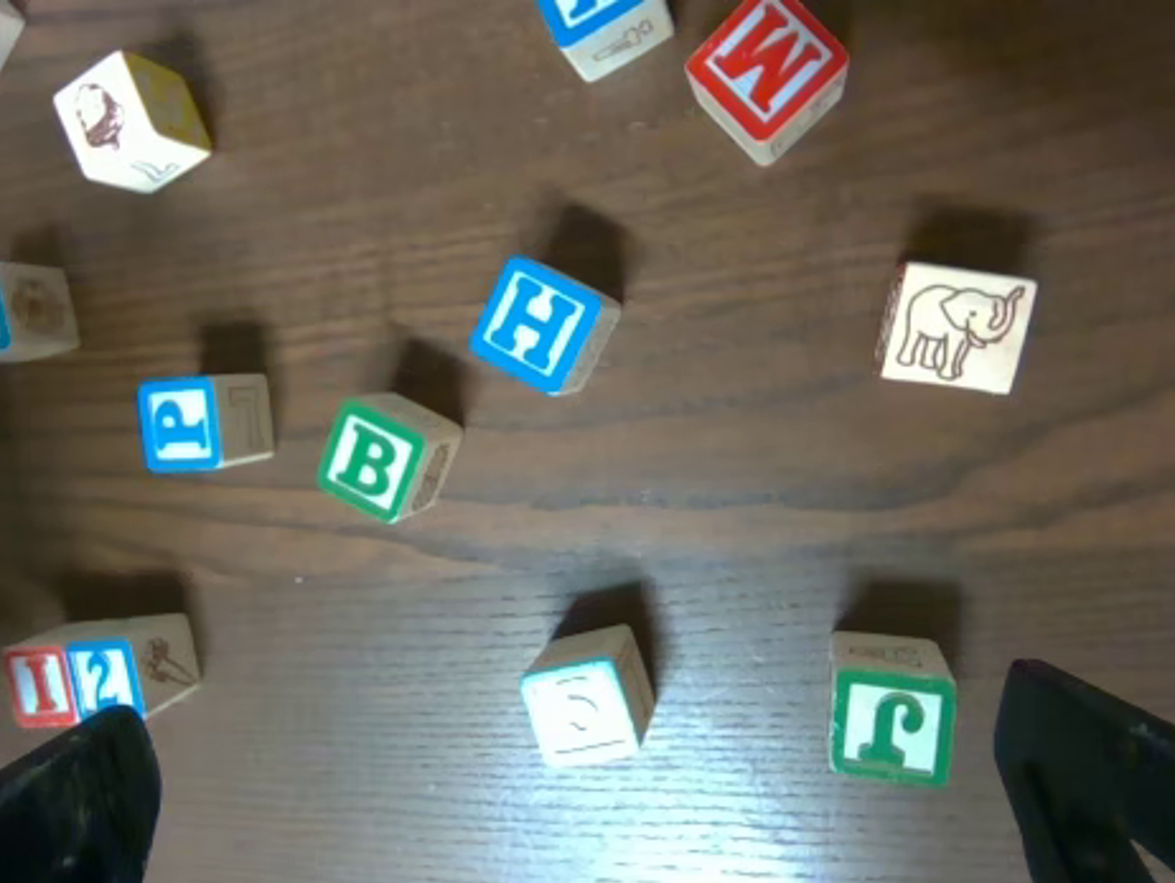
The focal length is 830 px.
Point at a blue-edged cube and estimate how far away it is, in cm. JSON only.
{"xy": [550, 319], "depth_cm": 22.9}
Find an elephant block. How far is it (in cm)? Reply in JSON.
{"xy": [957, 309], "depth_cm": 20.1}
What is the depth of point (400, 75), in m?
0.264
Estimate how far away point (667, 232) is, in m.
0.247
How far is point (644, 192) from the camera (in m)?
0.248
